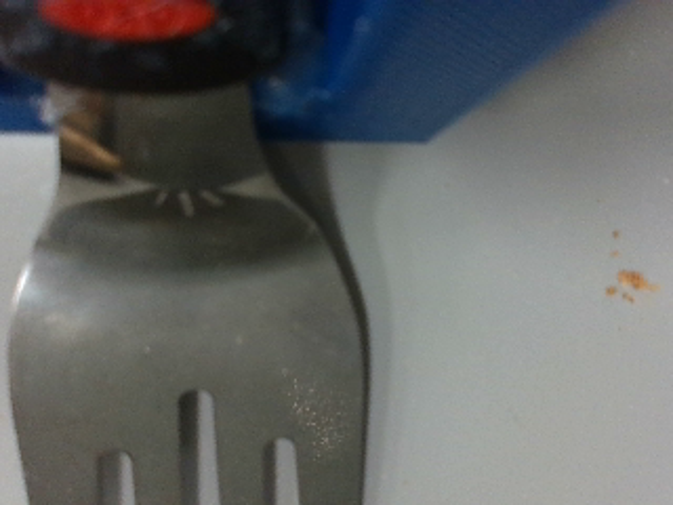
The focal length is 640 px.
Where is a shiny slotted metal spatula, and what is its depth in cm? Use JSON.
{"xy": [165, 299], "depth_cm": 8.0}
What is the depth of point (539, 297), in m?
0.09
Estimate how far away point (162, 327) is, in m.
0.08
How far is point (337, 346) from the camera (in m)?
0.08
